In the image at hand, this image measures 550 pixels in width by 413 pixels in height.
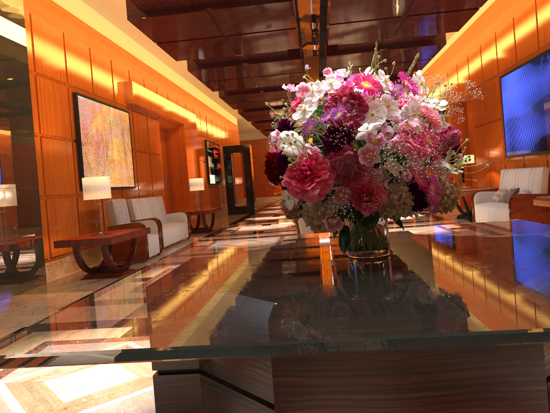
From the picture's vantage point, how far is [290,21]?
6740 millimetres

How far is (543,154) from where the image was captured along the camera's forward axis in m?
7.17

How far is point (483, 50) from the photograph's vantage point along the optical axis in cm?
929

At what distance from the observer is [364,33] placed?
7.60m

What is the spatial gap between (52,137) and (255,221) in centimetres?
750

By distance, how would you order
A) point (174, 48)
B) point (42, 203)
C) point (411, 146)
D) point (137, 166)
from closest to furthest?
point (411, 146) < point (42, 203) < point (174, 48) < point (137, 166)

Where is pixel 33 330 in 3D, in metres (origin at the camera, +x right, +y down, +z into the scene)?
(-0.50, 0.30, 0.99)

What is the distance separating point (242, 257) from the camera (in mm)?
1778

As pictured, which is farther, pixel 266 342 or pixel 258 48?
pixel 258 48

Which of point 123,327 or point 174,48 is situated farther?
point 174,48

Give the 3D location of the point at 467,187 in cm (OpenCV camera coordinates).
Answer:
(372, 1, 919)

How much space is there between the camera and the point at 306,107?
4.42 feet

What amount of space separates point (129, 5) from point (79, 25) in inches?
68.6

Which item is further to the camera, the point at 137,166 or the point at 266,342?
the point at 137,166

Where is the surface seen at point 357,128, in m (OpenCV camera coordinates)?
(0.24, -0.17, 1.36)

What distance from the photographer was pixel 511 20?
793 cm

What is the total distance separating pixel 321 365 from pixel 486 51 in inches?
377

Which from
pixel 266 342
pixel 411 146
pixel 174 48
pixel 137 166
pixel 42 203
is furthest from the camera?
pixel 137 166

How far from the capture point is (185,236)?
31.1 feet

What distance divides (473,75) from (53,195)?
8.34 m

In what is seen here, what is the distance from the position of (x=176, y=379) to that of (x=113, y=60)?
8.25 m

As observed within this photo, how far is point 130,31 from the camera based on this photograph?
9.26 metres

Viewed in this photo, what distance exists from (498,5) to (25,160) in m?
8.05
